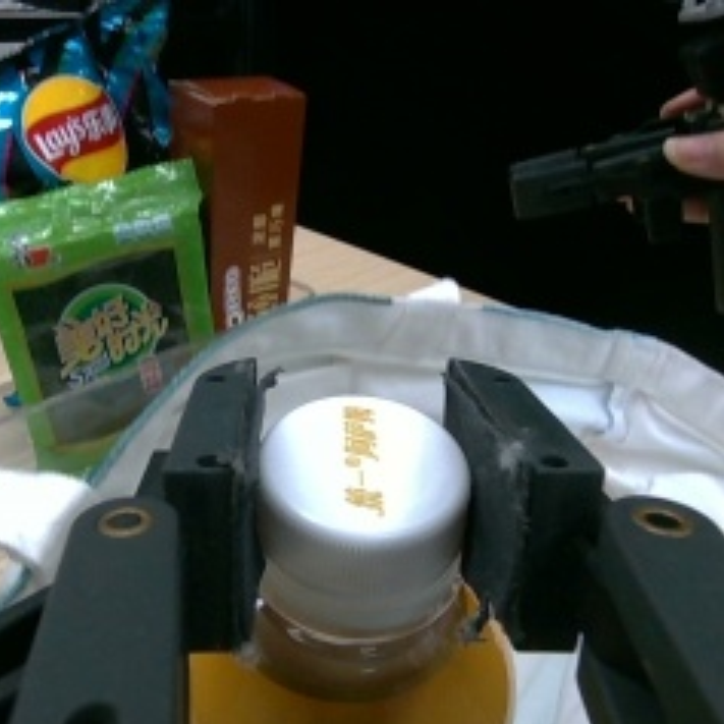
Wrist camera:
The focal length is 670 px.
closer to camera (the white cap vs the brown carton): The white cap.
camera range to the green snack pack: 0.31 m.
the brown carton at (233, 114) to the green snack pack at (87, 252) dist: 0.09 m.
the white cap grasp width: 0.03 m.
